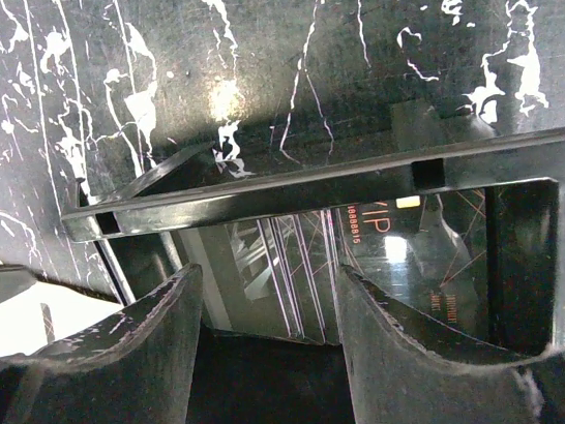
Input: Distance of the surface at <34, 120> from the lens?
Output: 7.9 in
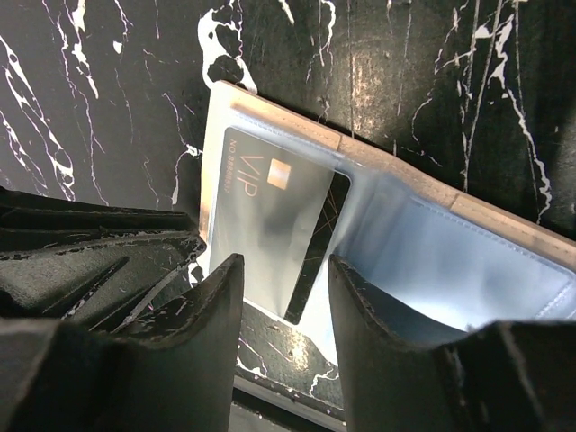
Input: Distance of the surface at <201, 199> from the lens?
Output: 6.8 in
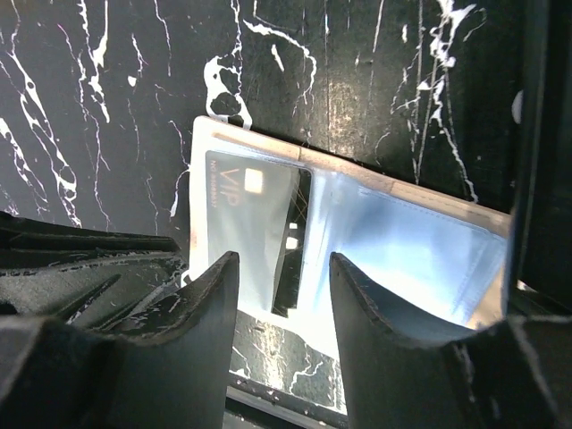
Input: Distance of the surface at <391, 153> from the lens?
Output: 5.5 in
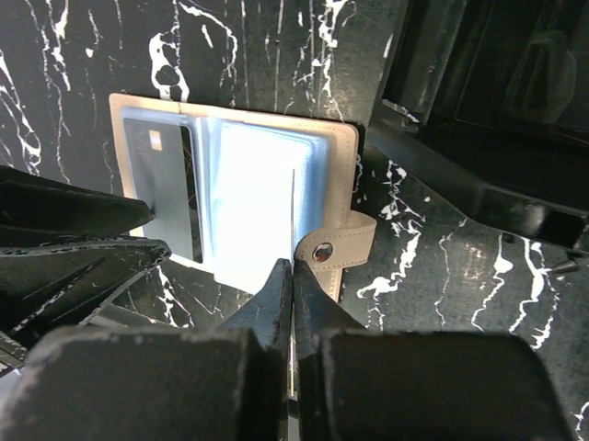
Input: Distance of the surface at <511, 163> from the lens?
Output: 3.8 in
